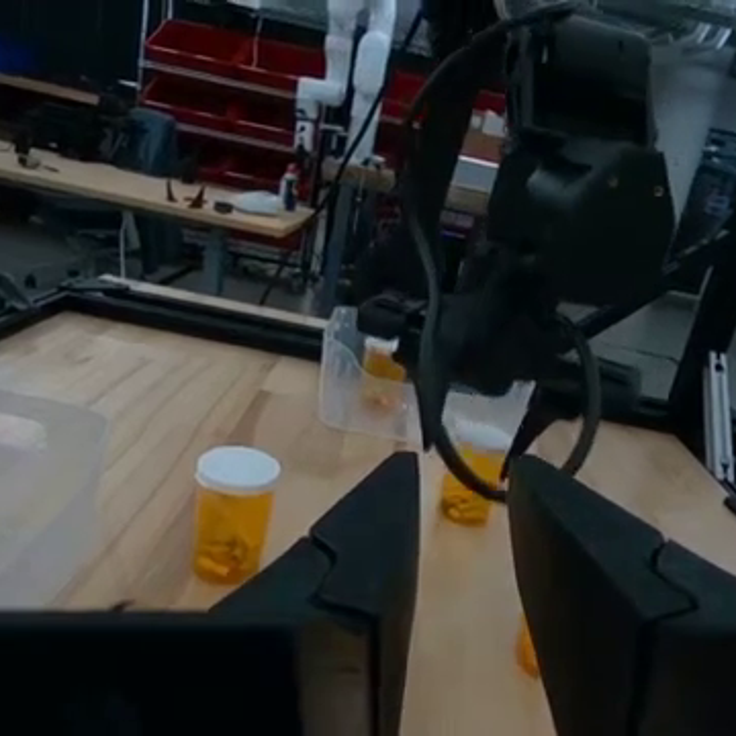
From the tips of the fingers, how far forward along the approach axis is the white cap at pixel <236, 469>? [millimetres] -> 229 mm ahead.
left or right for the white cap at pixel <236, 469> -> left
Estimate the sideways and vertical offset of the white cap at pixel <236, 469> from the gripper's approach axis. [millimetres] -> You'd move 108 mm to the left and 119 mm down.
